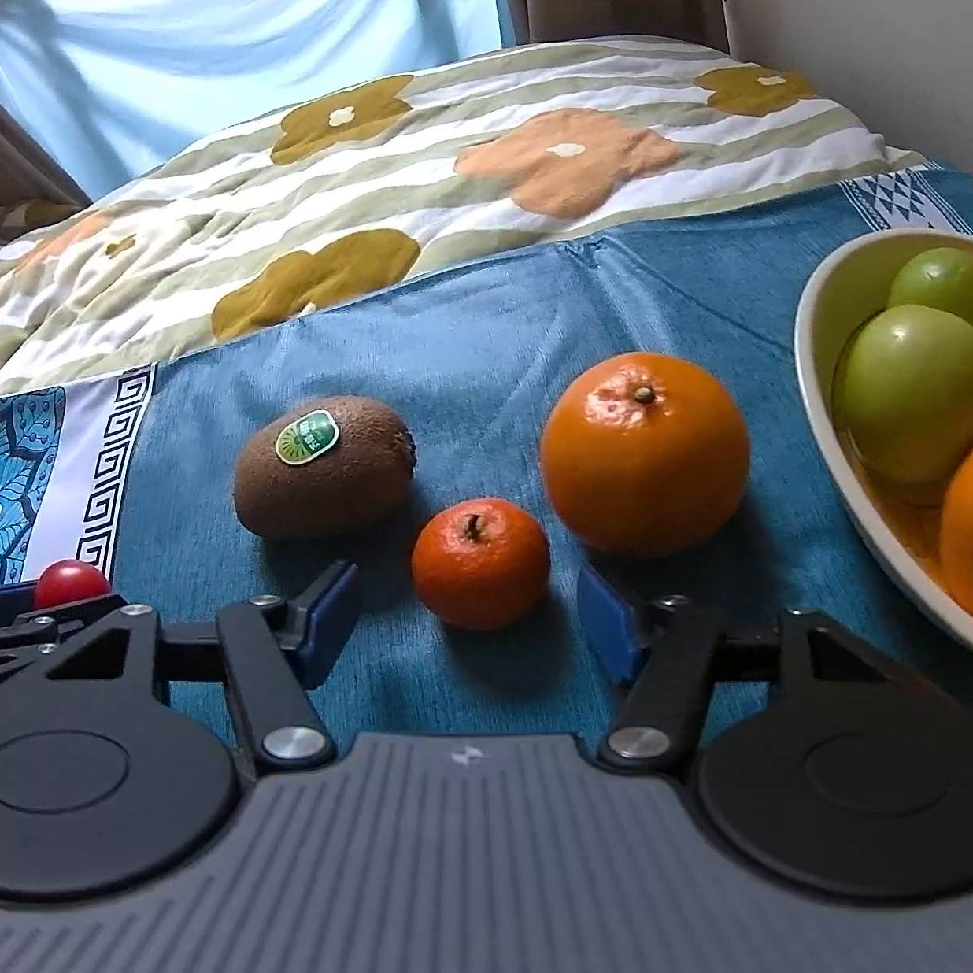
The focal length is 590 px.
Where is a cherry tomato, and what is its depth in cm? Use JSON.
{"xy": [69, 580], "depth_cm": 18.4}
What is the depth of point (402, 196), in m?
0.71
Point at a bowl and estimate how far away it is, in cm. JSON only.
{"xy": [848, 289], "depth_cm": 19.0}
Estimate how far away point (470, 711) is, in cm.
15.5
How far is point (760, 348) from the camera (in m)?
0.21
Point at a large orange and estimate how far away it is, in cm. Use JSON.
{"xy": [646, 442], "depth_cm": 14.7}
